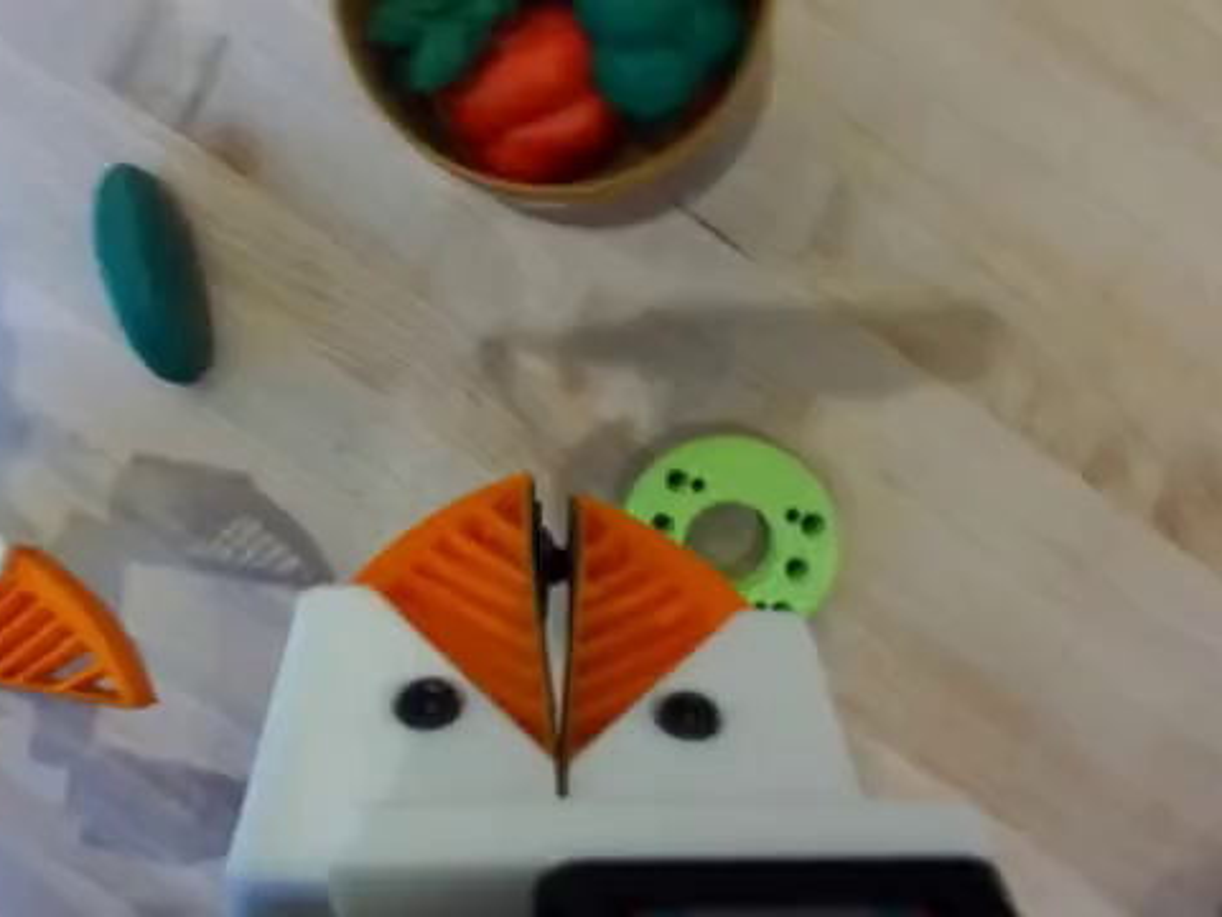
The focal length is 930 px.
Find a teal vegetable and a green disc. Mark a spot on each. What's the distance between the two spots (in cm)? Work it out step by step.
Teal vegetable: pixel (138, 227), depth ≈ 36.9 cm
Green disc: pixel (721, 472), depth ≈ 37.9 cm
Gap across the image ≈ 25.2 cm
Depth gap = 37.9 − 36.9 = 1.0 cm
Distance = √(gap across the image² + depth gap²) = √(25.2² + 1.0²) = 25.2 cm
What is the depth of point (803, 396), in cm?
39.3
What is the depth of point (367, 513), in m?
0.408
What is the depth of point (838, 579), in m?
0.402
